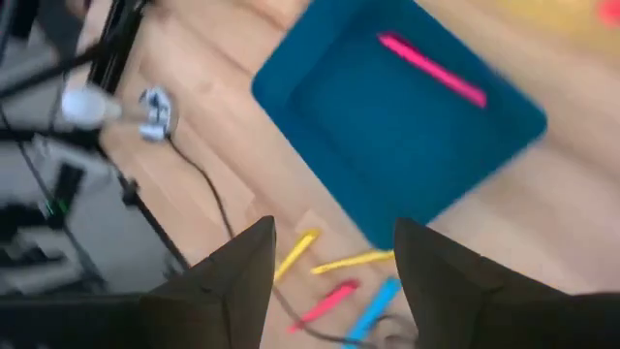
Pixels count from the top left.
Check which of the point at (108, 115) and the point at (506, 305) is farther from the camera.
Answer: the point at (108, 115)
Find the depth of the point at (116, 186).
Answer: approx. 63.9 centimeters
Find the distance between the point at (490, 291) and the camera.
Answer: approx. 6.0 centimeters
